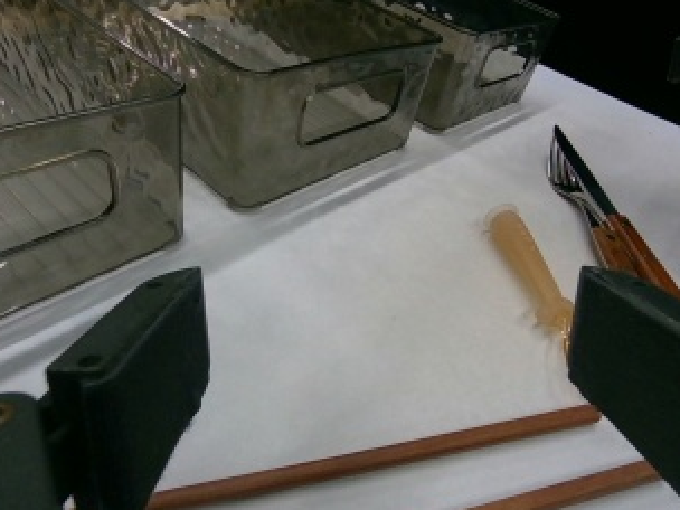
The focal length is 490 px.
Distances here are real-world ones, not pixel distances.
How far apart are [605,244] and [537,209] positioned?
52 mm

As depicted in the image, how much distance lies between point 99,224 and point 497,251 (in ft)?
0.67

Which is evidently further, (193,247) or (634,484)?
(193,247)

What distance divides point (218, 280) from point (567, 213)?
0.23 m

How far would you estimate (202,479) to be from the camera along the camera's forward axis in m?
0.16

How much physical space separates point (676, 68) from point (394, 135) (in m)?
0.17

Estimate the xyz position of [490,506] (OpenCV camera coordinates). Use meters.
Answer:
(0.052, 0.087, 0.165)

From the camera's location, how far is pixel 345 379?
0.20m

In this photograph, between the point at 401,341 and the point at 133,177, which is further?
the point at 401,341

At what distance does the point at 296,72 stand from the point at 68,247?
12.1 cm

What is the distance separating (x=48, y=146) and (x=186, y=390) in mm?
114

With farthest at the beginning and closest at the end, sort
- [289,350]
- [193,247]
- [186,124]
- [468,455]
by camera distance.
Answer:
[186,124], [193,247], [289,350], [468,455]

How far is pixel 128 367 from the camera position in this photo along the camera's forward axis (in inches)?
2.62

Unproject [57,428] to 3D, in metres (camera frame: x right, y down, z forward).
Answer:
(-0.037, 0.023, 0.064)

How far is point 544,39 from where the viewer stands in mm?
413

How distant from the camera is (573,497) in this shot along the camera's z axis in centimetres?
17.1

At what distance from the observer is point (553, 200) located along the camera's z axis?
13.09 inches

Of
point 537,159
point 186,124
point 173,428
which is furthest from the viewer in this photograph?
point 537,159

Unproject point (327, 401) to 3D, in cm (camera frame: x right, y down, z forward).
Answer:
(-0.5, 5.6, 18.5)

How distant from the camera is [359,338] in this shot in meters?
0.21

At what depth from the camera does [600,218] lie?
0.994 ft

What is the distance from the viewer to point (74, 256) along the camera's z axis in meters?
0.19
